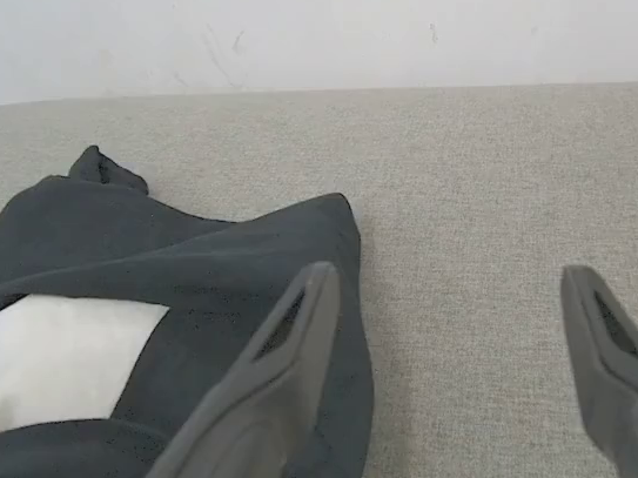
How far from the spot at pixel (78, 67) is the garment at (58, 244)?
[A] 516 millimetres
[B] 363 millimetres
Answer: A
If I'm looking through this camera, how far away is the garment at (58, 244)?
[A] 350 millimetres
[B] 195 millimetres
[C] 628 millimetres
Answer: A
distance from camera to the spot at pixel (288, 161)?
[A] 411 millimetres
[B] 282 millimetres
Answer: A
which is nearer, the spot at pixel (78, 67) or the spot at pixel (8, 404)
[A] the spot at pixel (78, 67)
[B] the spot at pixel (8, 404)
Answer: B
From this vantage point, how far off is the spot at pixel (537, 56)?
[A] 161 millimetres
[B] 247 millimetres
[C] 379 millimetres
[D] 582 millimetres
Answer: D
